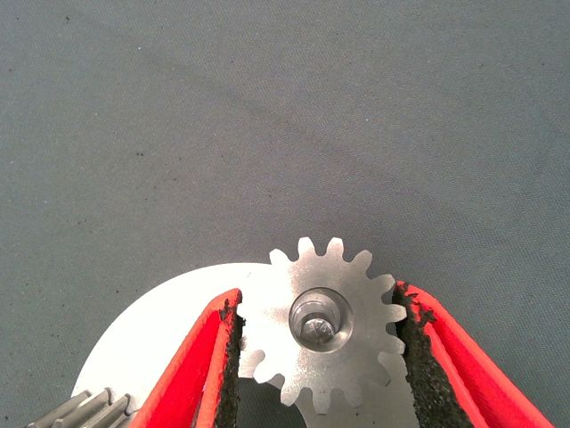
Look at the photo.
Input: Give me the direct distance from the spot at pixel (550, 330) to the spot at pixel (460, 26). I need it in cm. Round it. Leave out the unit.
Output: 14
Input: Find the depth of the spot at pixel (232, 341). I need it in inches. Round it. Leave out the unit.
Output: 3
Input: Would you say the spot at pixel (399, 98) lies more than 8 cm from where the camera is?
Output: Yes
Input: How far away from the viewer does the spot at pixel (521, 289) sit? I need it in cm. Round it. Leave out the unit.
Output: 14
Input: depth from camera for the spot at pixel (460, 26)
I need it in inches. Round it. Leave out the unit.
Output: 6
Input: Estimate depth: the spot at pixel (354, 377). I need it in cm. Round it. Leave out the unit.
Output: 8
